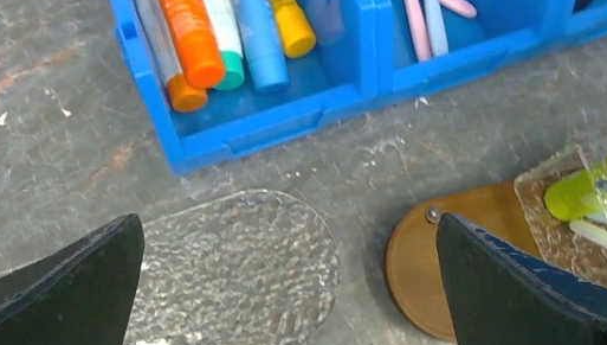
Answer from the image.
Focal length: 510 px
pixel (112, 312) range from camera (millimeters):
124
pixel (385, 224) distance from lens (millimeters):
392
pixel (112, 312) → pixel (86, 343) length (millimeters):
16
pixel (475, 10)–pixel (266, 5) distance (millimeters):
189
